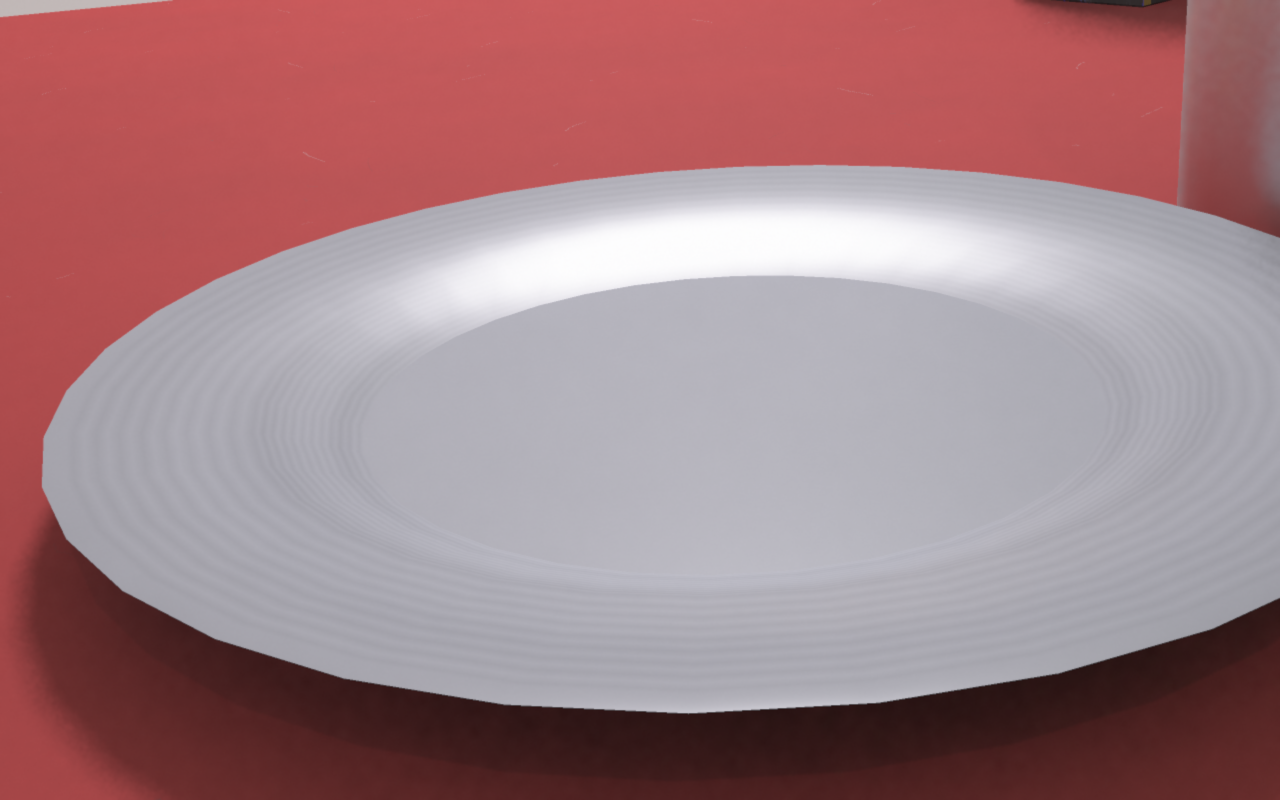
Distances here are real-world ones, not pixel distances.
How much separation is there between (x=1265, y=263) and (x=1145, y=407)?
0.162 feet

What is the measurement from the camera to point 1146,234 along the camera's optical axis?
10.21 inches

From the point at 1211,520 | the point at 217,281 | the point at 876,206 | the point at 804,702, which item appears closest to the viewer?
the point at 804,702

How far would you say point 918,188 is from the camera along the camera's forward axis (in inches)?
11.63

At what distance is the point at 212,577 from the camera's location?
0.165m

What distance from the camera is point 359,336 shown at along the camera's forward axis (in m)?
0.251

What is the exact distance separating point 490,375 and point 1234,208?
14.2 centimetres

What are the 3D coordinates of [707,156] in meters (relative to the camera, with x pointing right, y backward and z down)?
(0.018, -0.386, -0.064)

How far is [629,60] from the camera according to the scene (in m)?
0.524

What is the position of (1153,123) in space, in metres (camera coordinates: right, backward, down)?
(0.136, -0.387, -0.073)

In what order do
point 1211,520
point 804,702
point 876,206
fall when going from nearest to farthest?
1. point 804,702
2. point 1211,520
3. point 876,206

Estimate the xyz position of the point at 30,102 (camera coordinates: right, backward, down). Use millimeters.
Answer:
(-220, -527, -108)

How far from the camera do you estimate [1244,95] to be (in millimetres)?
262

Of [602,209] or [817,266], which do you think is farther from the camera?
[602,209]

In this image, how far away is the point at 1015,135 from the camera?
38.5 cm

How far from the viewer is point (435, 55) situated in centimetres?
56.2

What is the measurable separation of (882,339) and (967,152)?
0.144 m

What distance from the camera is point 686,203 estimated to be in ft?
0.988

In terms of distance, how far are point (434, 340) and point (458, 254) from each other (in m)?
0.031

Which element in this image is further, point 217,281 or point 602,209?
point 602,209

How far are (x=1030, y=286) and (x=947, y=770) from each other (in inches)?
5.08
